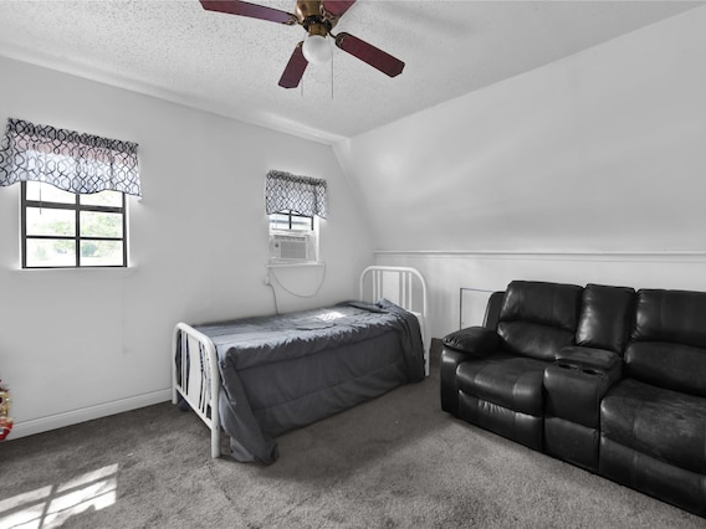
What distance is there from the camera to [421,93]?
282 cm

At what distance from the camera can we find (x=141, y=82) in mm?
2764

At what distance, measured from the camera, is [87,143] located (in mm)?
2628

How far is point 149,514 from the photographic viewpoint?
5.74 feet

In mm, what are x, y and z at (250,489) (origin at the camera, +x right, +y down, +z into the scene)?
(-544, 1202, 1914)

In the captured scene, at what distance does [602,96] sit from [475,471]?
2.48 meters

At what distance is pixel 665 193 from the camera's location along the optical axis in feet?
8.02

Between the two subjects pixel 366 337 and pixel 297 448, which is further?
pixel 366 337

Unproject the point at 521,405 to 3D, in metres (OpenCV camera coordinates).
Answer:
(1.05, 0.88, 2.18)

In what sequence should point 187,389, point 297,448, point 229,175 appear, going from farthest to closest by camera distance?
1. point 229,175
2. point 187,389
3. point 297,448

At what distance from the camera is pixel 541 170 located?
112 inches

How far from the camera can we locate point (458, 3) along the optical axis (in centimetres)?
180

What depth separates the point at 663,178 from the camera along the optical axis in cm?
239

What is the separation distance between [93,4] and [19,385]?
2.41 meters

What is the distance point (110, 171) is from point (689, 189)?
4.12 m

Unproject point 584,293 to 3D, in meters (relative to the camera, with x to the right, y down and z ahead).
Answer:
(1.76, 0.22, 2.65)

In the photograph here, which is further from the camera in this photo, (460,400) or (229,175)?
(229,175)

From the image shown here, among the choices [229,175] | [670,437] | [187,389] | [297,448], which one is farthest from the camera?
[229,175]

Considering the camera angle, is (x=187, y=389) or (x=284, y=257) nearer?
(x=187, y=389)

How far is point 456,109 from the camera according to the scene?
9.66 feet

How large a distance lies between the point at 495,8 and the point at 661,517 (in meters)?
2.62

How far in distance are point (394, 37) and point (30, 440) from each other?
349cm

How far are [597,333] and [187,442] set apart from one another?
2895 millimetres
